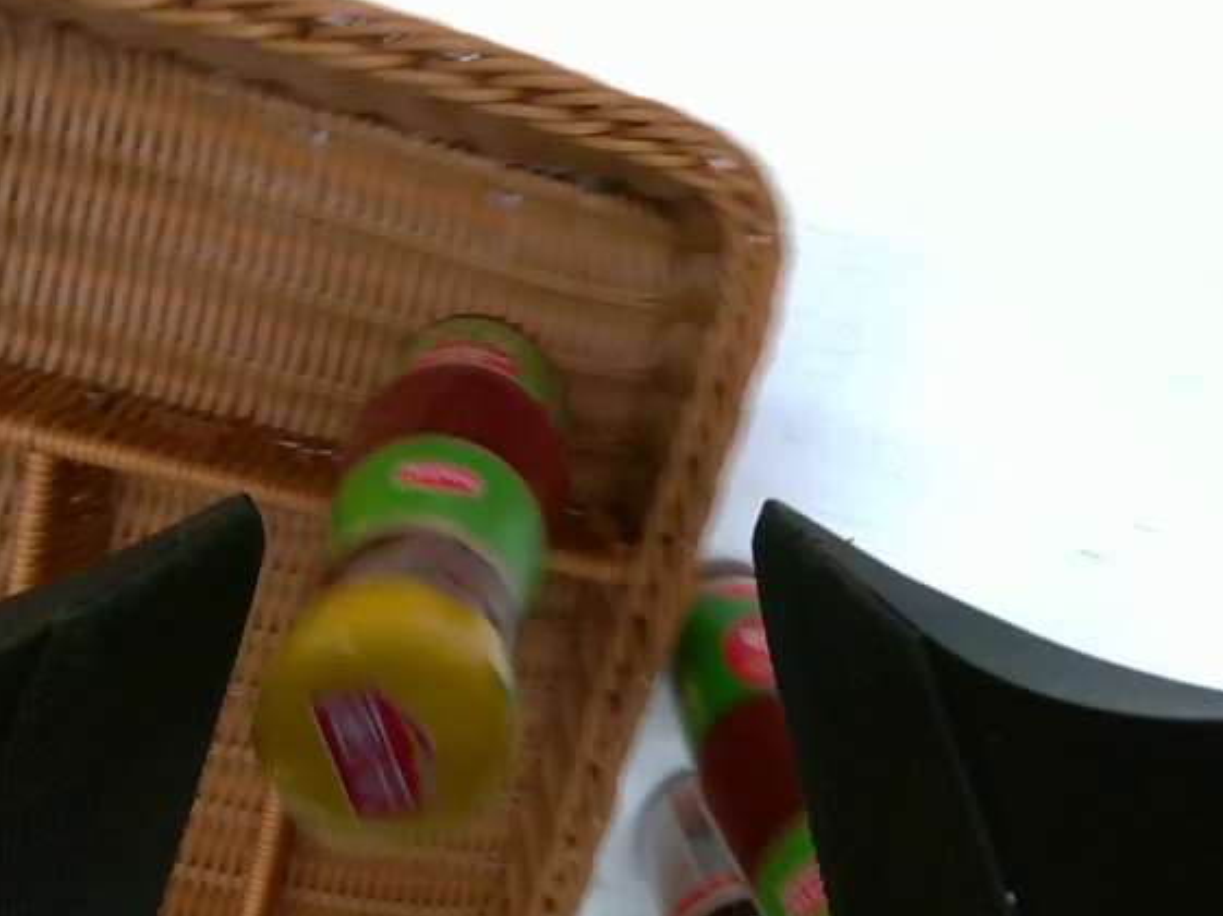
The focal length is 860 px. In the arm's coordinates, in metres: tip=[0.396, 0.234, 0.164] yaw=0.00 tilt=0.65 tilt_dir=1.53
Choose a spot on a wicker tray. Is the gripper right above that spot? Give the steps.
Wicker tray: pixel (164, 193)
Going straight down, the gripper lands at: (511, 371)
Error right in the image ≈ -0.109 m
Error up in the image ≈ 0.058 m
Image right, in the arm's axes = (cos(yaw), sin(yaw)) = (cos(0.00), sin(0.00)) = (1.000, 0.000)
Image up, in the arm's axes = (-sin(yaw), cos(yaw)) = (0.000, 1.000)
Move = error right × image right + error up × image up = -0.109 × (1.000, 0.000) + 0.058 × (0.000, 1.000) = (-0.109, 0.058) m
Target = tip + move = (0.396, 0.234) + (-0.109, 0.058) = (0.287, 0.292) m
Distance to move = √((-0.109)² + 0.058²) = 0.123 m
Lined up (within 0.02 m)? 0.123 ≥ 0.02, so no
